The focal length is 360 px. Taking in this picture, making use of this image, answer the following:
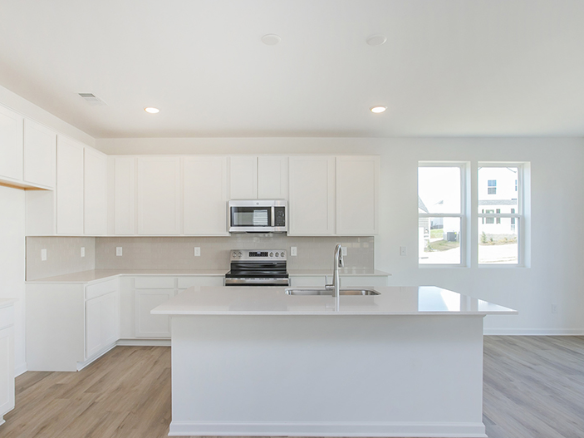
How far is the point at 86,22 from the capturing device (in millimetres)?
2025

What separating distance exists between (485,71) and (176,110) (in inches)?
106

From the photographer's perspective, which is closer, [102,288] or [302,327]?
[302,327]

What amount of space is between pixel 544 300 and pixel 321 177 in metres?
3.31

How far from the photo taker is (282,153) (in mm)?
4701

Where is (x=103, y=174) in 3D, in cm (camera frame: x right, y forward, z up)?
(-227, 426, 53)

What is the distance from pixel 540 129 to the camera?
14.8ft

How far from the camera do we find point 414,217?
15.9 feet

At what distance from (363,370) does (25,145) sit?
3.14 m

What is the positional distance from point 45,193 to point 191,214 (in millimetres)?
1538

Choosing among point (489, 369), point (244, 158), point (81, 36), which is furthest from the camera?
point (244, 158)

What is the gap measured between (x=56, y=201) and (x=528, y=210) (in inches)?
219

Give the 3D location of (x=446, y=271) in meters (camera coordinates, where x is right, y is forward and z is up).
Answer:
(1.98, 4.85, -0.68)

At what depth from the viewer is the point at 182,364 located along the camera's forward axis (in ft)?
7.64

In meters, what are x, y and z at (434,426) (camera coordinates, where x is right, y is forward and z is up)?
(0.90, 2.40, -1.33)

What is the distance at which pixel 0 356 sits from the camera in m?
2.32

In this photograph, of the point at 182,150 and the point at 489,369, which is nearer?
the point at 489,369

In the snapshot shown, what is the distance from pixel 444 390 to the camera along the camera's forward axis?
2.41 m

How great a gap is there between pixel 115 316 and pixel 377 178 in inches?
136

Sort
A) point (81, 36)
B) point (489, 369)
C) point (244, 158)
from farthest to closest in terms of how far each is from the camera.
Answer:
point (244, 158)
point (489, 369)
point (81, 36)

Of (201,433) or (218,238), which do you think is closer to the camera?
(201,433)

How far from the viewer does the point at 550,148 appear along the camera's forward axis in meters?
4.96

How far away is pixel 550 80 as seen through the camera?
3021 millimetres
